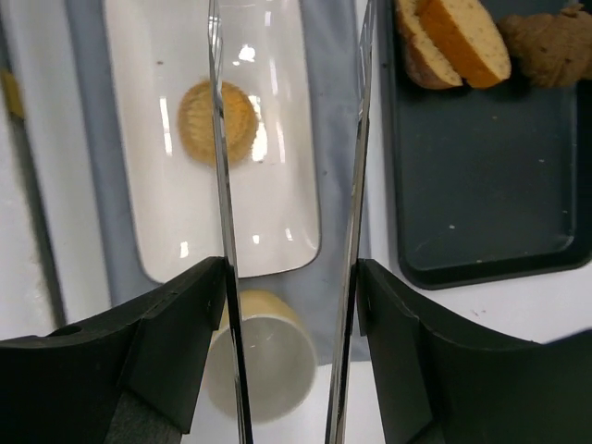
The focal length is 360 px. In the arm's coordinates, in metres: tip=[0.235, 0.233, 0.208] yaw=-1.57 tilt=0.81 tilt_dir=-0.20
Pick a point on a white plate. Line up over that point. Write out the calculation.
White plate: at (157, 36)
Where the gripper would land: (257, 224)
Offset right in the picture ≈ -0.081 m
Offset up in the picture ≈ 0.156 m
Picture right, in the arm's axes = (cos(yaw), sin(yaw)) = (cos(-1.57), sin(-1.57)) = (0.001, -1.000)
Picture up, in the arm's axes = (-sin(yaw), cos(yaw)) = (1.000, 0.001)
Move = offset right × picture right + offset up × picture up = -0.081 × (0.001, -1.000) + 0.156 × (1.000, 0.001) = (0.156, 0.081) m
New position = tip + move = (0.235, 0.233) + (0.156, 0.081) = (0.391, 0.314) m
Distance to move = √(0.156² + 0.081²) = 0.176 m
Lined up before the move (within 0.02 m)? 0.176 ≥ 0.02, so no
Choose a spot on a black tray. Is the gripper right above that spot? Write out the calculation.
Black tray: at (492, 166)
Where the gripper would land: (257, 224)
Offset right in the picture ≈ 0.247 m
Offset up in the picture ≈ 0.057 m
Picture right, in the arm's axes = (cos(yaw), sin(yaw)) = (cos(-1.57), sin(-1.57)) = (0.001, -1.000)
Picture up, in the arm's axes = (-sin(yaw), cos(yaw)) = (1.000, 0.001)
Move = offset right × picture right + offset up × picture up = 0.247 × (0.001, -1.000) + 0.057 × (1.000, 0.001) = (0.057, -0.247) m
New position = tip + move = (0.235, 0.233) + (0.057, -0.247) = (0.292, -0.014) m
Distance to move = √(0.057² + (-0.247)²) = 0.253 m
Lined up (within 0.02 m)? 0.253 ≥ 0.02, so no
